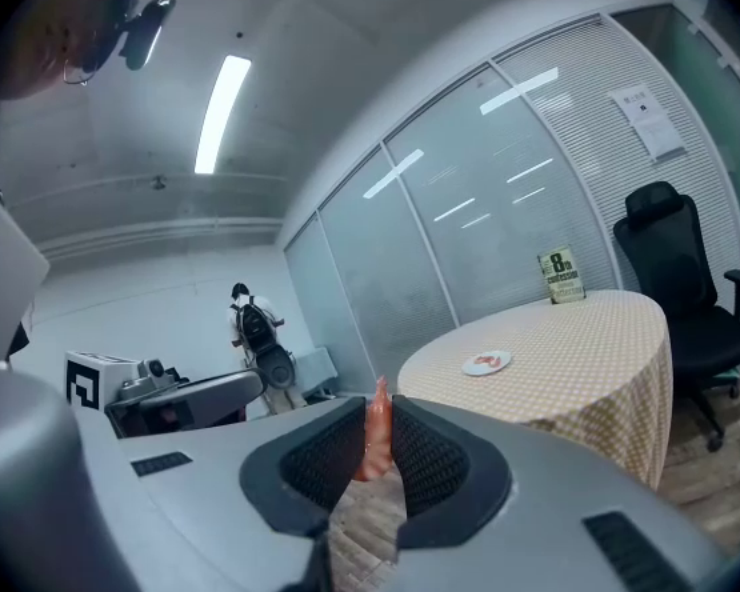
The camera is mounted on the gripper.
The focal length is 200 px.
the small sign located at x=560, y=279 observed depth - 0.7 m.
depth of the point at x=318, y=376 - 2.4 m.
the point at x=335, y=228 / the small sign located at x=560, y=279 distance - 2.0 m.
